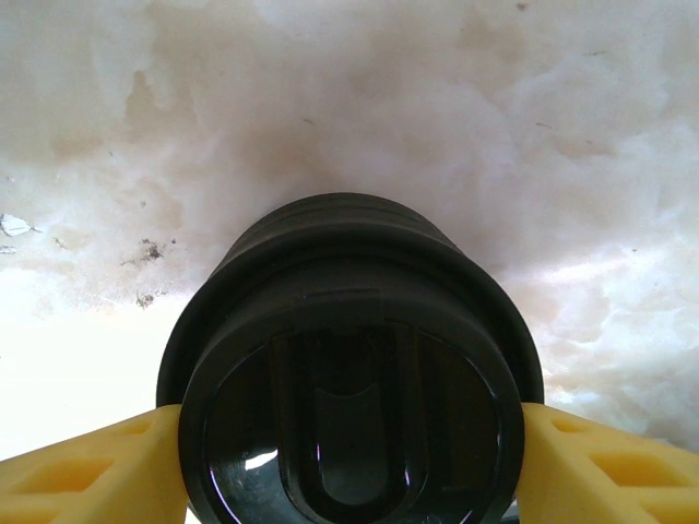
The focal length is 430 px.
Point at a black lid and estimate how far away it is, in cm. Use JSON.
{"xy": [353, 395], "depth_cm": 8.2}
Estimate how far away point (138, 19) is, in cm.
11.5
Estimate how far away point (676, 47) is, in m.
0.129
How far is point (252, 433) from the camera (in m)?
0.083
